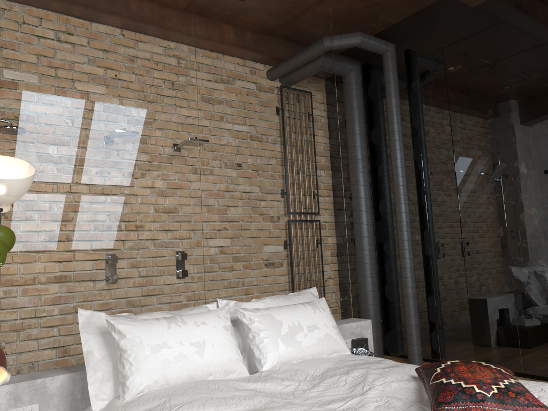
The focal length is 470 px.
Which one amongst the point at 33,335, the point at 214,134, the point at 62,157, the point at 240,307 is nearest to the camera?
the point at 33,335

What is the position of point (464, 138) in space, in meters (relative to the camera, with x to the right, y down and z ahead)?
(1.70, -0.59, 4.23)

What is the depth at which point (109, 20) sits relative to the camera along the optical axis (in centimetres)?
307

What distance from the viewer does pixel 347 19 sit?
4738mm

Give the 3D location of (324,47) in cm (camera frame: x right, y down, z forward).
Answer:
(45, -142, 425)

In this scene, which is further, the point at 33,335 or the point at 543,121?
the point at 543,121

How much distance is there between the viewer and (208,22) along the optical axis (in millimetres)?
3533

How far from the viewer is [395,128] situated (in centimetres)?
456

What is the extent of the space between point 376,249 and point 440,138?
132 cm

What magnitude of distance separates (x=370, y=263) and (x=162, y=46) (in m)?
2.86

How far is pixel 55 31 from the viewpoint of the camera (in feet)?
9.37

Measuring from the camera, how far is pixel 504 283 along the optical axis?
3912 mm

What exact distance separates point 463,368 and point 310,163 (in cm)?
228

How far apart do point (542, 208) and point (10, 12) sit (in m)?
3.89

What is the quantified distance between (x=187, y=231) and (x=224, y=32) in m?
1.56

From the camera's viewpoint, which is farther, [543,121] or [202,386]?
[543,121]

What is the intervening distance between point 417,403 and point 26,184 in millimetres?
1969

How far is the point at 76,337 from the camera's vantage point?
2714mm

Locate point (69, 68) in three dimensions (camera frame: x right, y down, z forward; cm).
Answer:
(-124, -83, 288)

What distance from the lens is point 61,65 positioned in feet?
9.36

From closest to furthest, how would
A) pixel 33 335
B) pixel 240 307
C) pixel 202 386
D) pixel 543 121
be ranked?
pixel 202 386 → pixel 33 335 → pixel 240 307 → pixel 543 121

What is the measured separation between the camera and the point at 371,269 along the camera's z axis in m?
4.80

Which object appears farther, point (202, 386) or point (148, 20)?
point (148, 20)
